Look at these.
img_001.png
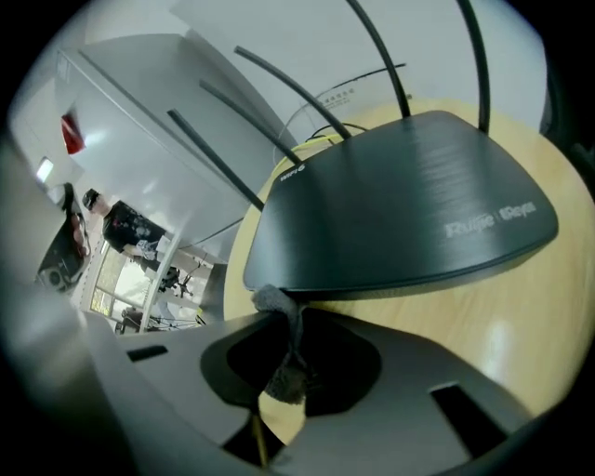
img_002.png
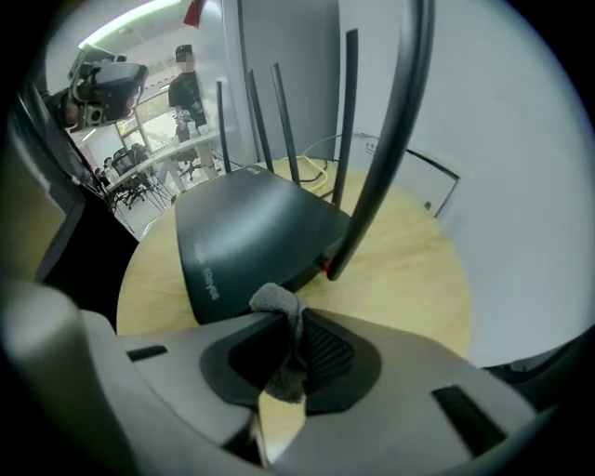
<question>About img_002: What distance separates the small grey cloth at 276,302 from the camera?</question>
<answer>The depth is 9.8 centimeters.</answer>
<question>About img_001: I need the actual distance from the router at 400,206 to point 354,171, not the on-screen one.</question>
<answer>roughly 5.5 centimeters</answer>
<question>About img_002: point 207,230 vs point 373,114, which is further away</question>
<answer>That would be point 373,114.</answer>
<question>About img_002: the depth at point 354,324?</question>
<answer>Maybe 7.2 centimeters.</answer>
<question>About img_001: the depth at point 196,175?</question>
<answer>27.3 centimeters from the camera.</answer>
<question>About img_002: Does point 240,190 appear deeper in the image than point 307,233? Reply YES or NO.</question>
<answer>YES</answer>
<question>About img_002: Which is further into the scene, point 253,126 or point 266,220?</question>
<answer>The more distant is point 253,126.</answer>
